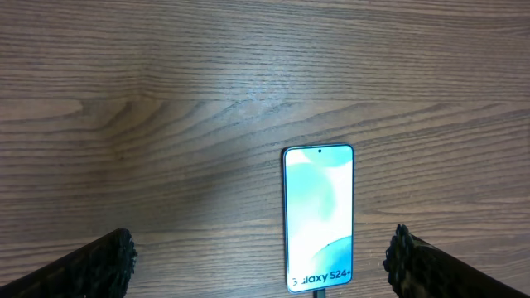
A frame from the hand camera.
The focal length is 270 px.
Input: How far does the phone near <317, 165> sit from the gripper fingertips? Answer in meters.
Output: About 0.184 m.
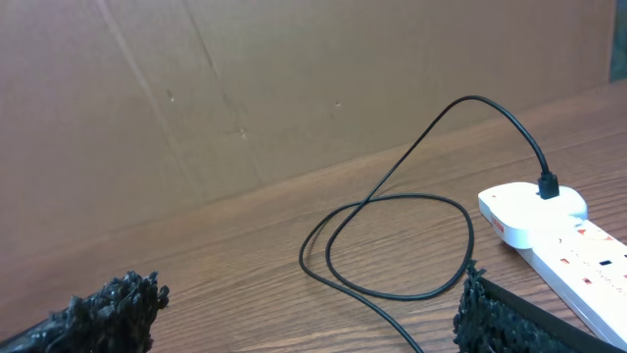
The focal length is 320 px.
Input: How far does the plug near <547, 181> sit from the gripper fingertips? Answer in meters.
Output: About 0.290 m.
